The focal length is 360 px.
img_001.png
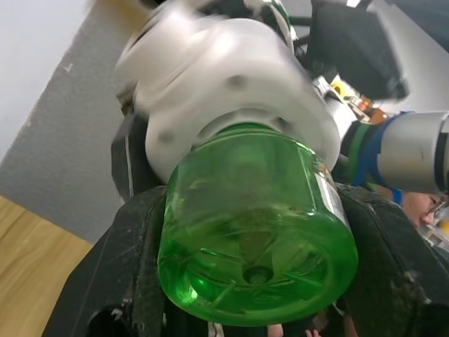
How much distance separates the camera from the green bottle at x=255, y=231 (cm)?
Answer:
7.2 cm.
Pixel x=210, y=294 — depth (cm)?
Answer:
8.2 cm.
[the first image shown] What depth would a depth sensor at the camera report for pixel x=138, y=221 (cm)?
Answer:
7.8 cm.
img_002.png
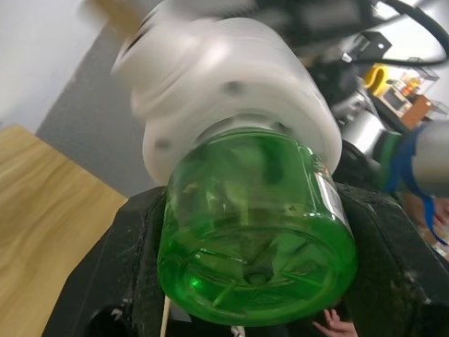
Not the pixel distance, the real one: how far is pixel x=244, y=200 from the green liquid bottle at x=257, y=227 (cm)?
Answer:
0.6 cm.
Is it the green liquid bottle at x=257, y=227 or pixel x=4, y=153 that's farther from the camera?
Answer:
Pixel x=4, y=153.
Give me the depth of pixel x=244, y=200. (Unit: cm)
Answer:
7.2 cm.
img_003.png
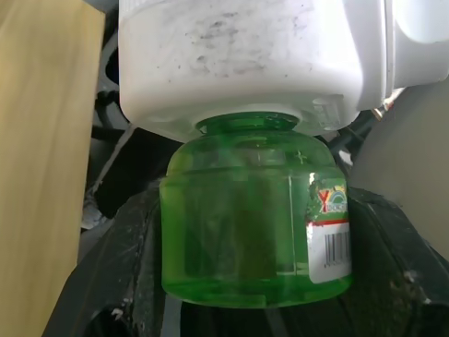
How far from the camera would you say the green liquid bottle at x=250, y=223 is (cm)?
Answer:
6.9 cm.
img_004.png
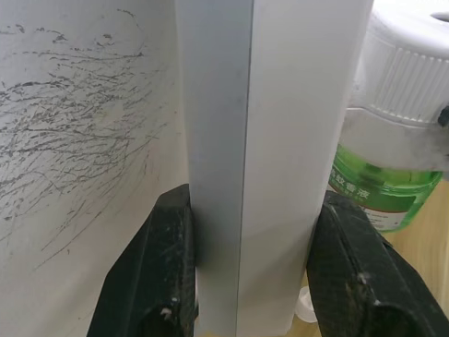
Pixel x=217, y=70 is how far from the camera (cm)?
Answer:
6.1 cm.
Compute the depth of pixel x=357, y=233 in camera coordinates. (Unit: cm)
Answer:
7.1 cm.
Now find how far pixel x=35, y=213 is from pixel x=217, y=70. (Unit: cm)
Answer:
9.7 cm.
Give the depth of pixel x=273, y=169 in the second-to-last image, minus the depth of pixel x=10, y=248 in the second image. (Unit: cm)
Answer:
-26.9 cm.
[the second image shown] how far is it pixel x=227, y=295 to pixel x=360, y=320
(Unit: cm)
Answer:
2.8 cm.
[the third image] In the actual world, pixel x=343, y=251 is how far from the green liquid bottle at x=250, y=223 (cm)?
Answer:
2.1 cm.
